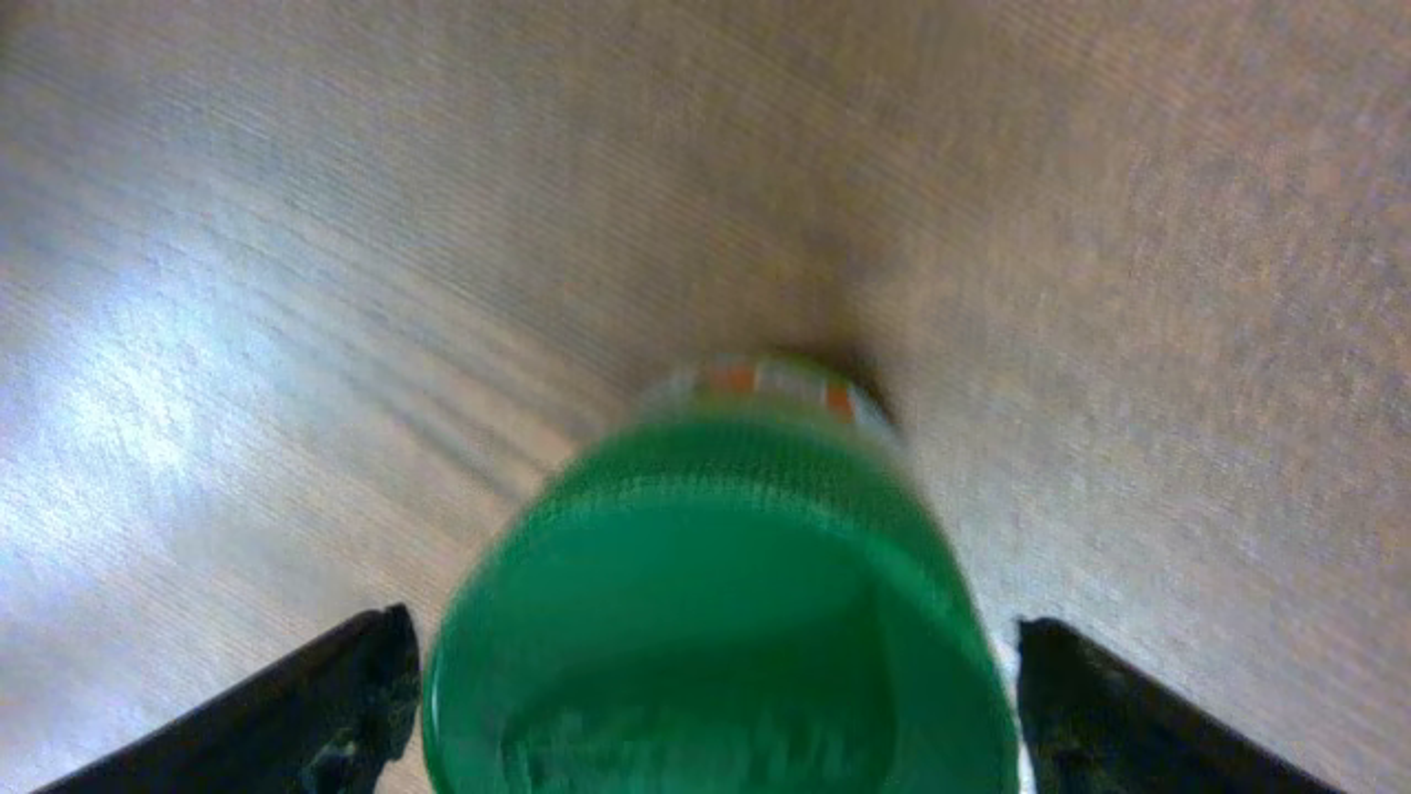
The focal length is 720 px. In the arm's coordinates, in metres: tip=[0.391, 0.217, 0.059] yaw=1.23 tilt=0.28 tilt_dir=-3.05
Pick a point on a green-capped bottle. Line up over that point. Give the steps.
Green-capped bottle: at (728, 550)
Going straight down, the gripper lands at: (697, 657)
Error right in the image ≈ 0.006 m
Error up in the image ≈ 0.022 m
Image right, in the arm's axes = (cos(yaw), sin(yaw)) = (cos(1.23), sin(1.23)) = (0.334, 0.942)
Image up, in the arm's axes = (-sin(yaw), cos(yaw)) = (-0.942, 0.334)
Move = error right × image right + error up × image up = 0.006 × (0.334, 0.942) + 0.022 × (-0.942, 0.334) = (-0.019, 0.013) m
Target = tip + move = (0.391, 0.217) + (-0.019, 0.013) = (0.372, 0.230) m
Length of the move = √((-0.019)² + 0.013²) = 0.023 m
Lined up already (within 0.02 m)? 0.023 ≥ 0.02, so no
